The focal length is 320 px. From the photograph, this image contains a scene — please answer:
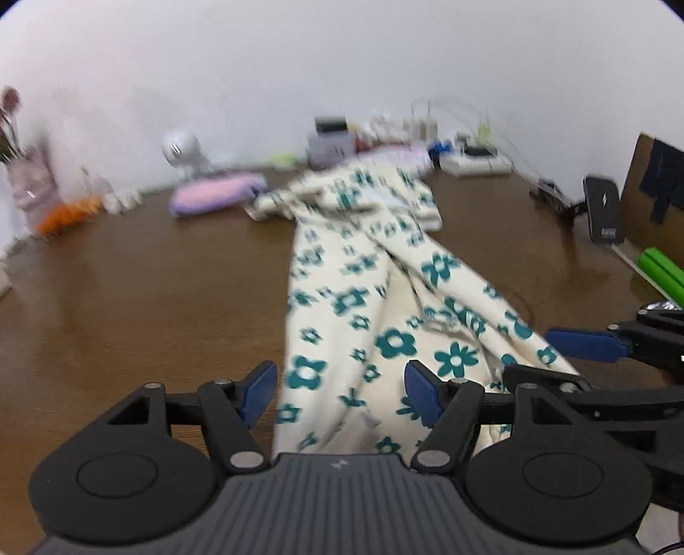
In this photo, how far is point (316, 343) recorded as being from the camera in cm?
21.9

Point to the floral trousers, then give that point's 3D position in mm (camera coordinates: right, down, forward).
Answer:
(364, 308), at (16, 16, 244)

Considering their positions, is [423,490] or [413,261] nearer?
[423,490]

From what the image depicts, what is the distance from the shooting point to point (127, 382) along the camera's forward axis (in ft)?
0.729

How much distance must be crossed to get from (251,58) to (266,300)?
602mm

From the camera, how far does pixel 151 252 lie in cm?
40.5

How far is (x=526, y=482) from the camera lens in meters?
0.046

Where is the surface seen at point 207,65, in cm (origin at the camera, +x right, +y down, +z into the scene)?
(-30.9, -50.8, 54.9)

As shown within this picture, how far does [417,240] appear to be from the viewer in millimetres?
288

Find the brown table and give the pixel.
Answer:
[128,308]

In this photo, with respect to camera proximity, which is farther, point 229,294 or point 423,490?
point 229,294

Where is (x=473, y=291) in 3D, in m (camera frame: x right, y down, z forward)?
(0.099, 0.003, 0.228)

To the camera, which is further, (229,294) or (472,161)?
(472,161)

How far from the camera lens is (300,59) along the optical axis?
1.896 ft

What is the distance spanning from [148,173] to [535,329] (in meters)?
0.863

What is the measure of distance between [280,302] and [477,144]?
1.951 ft

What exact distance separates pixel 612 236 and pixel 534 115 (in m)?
0.608

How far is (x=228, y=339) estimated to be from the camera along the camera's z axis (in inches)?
10.32

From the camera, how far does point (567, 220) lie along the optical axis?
401 millimetres
